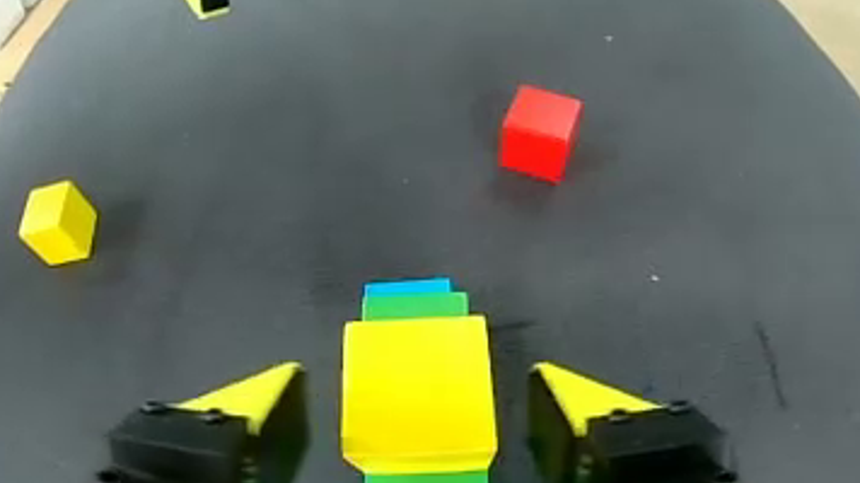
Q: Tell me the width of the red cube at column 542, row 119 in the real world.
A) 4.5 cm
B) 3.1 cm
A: B
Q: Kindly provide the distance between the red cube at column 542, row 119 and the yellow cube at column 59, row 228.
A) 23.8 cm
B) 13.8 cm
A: A
